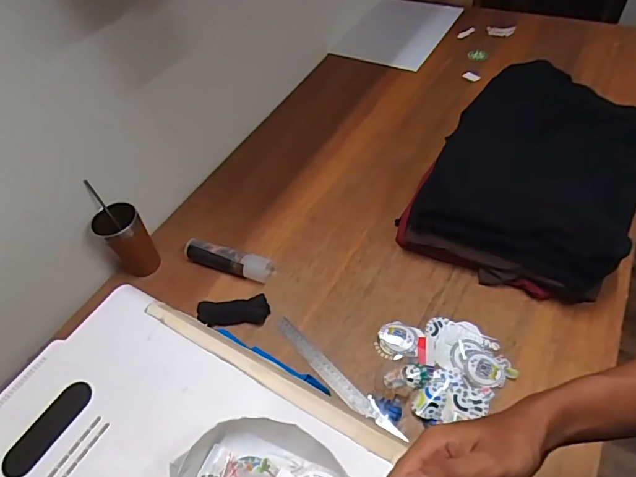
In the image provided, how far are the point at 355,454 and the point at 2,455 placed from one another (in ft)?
1.379

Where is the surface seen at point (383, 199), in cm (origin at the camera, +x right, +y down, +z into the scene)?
(14.8, -8.7, 99.1)

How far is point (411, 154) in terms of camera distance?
3.579 feet

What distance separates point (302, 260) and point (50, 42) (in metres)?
0.632

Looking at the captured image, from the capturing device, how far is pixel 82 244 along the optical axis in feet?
2.725

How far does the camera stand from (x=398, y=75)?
124.5 cm

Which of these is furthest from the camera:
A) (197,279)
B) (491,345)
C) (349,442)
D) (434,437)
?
(197,279)

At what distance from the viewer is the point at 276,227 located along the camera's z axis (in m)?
0.926

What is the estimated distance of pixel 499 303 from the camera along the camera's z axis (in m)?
0.781

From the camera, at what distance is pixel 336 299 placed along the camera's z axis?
2.667 feet

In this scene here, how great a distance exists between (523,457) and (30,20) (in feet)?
3.224

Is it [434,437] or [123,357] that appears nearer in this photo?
[434,437]

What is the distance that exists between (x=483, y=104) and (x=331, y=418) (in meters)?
0.787

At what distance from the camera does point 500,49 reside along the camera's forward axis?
1.361 metres

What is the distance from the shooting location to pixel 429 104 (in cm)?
117.8

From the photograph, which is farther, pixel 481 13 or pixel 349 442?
pixel 481 13

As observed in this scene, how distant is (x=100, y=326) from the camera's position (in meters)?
0.614

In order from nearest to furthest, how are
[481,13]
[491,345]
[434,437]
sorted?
[434,437], [491,345], [481,13]

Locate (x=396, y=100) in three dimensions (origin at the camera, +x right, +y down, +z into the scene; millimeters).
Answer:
(213, -373, 1181)

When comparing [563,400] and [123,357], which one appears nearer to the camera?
[563,400]

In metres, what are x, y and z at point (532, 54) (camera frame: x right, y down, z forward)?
(0.672, -0.577, 1.371)

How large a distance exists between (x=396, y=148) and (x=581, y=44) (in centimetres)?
74.7

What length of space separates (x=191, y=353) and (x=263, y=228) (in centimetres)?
40.7
